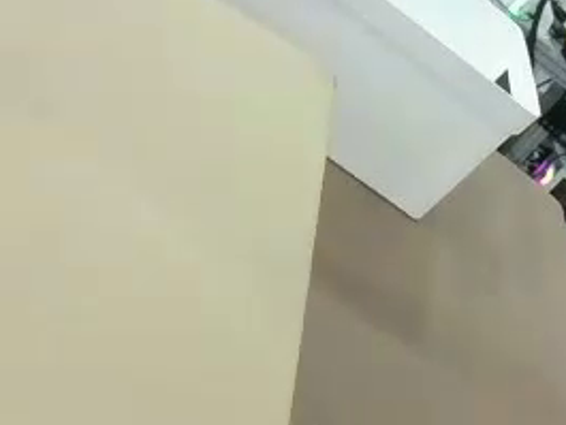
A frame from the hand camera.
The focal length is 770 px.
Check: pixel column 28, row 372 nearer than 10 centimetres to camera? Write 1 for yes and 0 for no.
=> 0
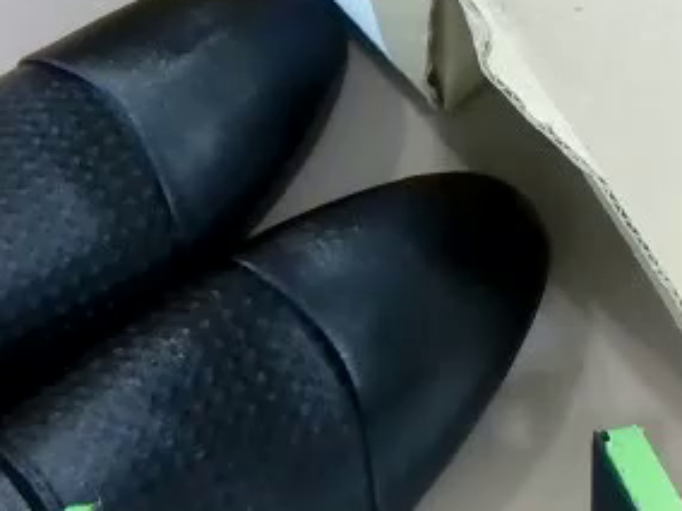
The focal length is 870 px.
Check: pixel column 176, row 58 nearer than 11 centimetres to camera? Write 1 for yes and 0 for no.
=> 0
